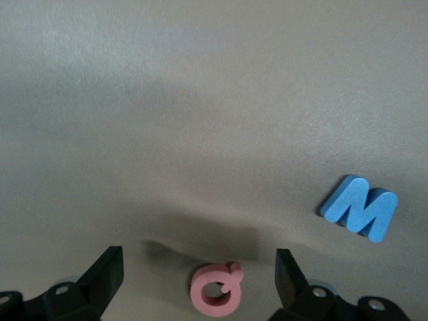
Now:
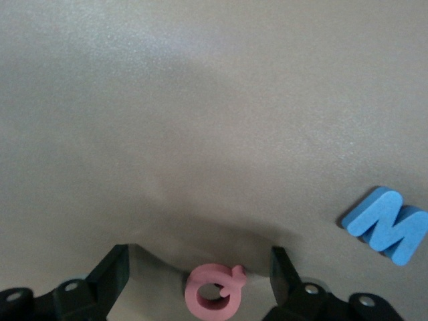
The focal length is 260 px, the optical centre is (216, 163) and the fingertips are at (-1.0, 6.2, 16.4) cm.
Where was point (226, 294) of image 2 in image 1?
[227, 290]
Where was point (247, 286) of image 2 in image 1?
[244, 280]
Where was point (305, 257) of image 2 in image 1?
[293, 247]
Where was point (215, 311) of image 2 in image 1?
[219, 307]
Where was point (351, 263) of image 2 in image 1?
[334, 246]
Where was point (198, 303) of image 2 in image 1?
[203, 301]
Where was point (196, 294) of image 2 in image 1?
[200, 293]
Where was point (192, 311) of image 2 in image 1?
[199, 308]
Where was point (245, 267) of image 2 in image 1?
[240, 263]
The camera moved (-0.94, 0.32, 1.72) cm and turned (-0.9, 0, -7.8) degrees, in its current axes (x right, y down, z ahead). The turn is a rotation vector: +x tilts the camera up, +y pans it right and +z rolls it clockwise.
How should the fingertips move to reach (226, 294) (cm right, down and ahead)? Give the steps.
Same point in image 1: (227, 290)
Lens distortion: small
Corrected for the turn = (227, 290) rotated by (0.9, 0, 7.8) degrees = (210, 285)
Shift in x = 210 - 226 = -16 px
Pixels from centre = 210 - 216 = -6 px
Depth = (focal length × move right - pixels from centre × move ahead) / shift = (260 × (-0.94) - (-6) × 1.72) / (-16) = (-244.4 - (-10.32)) / (-16) = -234.08 / (-16) = 14.6 cm
Right of the camera = (x - centre x) × depth / focal length = (226 - 216) × 14.6 / 260 = 0.6 cm
Down from the camera = (y - centre y) × depth / focal length = (294 - 163) × 14.6 / 260 = 7.4 cm
Offset = (right, down, depth) - fingertips = (0.6, 7.4, 14.6) - (-1.0, 6.2, 16.4) = (1.6, 1.2, -1.8) cm
Between the fingers? maybe
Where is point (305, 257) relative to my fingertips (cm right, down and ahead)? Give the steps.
Same point in image 1: (293, 247)
Lens distortion: small
Corrected for the turn = (293, 247) rotated by (0.9, 0, 7.8) degrees = (281, 252)
Shift in x = 281 - 305 = -24 px
Pixels from centre = 281 - 216 = 65 px
Depth = (focal length × move right - pixels from centre × move ahead) / shift = (260 × (-0.94) - 65 × 1.72) / (-24) = (-244.4 - 111.8) / (-24) = -356.2 / (-24) = 14.8 cm
Right of the camera = (x - centre x) × depth / focal length = (305 - 216) × 14.8 / 260 = 5.1 cm
Down from the camera = (y - centre y) × depth / focal length = (257 - 163) × 14.8 / 260 = 5.4 cm
Offset = (right, down, depth) - fingertips = (5.1, 5.4, 14.8) - (-1.0, 6.2, 16.4) = (6.1, -0.8, -1.6) cm
Between the fingers? no
